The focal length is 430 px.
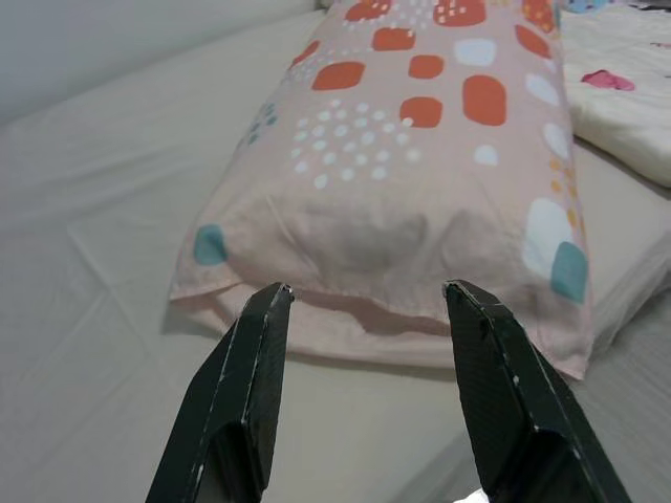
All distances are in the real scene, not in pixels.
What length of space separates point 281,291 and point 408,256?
0.282 meters

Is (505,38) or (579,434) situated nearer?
(579,434)

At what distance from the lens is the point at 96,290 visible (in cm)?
52.9

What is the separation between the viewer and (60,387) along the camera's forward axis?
0.461 m

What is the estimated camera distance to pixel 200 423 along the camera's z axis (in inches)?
2.62

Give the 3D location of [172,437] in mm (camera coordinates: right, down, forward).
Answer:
(-25, 28, 65)

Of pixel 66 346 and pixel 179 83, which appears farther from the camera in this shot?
pixel 179 83

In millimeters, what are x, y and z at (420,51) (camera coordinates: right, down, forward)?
(96, -226, 479)

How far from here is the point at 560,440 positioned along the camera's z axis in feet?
0.213

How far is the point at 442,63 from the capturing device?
0.461 meters

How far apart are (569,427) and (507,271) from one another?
31.3cm

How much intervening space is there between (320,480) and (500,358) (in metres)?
0.352

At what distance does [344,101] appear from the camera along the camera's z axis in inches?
17.78

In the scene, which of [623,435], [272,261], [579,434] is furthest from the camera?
[623,435]

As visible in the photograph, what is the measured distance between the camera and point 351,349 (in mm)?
410

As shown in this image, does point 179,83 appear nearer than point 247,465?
No

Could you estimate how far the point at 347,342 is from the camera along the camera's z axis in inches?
16.30

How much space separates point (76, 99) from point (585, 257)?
90.6 cm

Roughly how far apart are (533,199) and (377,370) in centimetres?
21.3

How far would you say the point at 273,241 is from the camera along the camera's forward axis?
0.402 meters

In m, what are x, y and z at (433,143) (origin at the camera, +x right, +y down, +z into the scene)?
(0.091, -0.102, 0.398)

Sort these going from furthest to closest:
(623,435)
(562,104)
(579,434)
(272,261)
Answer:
(623,435)
(562,104)
(272,261)
(579,434)

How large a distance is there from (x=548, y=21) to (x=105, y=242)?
2.141 ft
